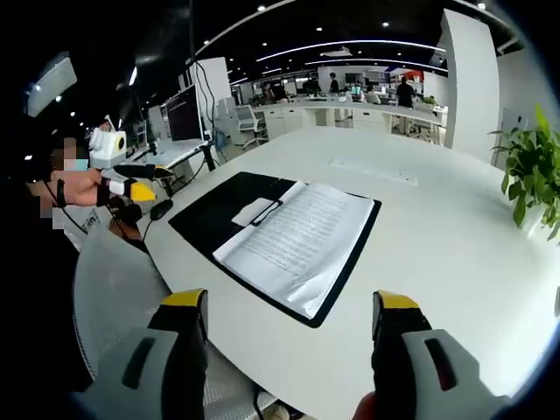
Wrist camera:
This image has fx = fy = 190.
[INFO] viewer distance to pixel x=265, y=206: 44 centimeters
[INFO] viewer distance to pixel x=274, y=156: 73 centimeters
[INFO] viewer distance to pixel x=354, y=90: 411 centimeters
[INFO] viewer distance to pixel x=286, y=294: 24 centimeters
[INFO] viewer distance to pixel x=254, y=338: 20 centimeters
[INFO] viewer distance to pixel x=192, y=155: 59 centimeters
